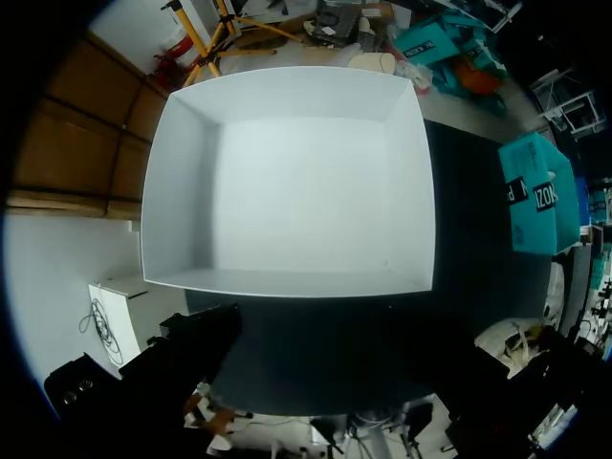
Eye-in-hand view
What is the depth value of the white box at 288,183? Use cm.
34.2 cm
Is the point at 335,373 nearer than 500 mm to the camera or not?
Yep
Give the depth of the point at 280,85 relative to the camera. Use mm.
240 mm
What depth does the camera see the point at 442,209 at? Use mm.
344 mm
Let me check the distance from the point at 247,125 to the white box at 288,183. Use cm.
15.2 cm
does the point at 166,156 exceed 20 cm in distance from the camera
Yep
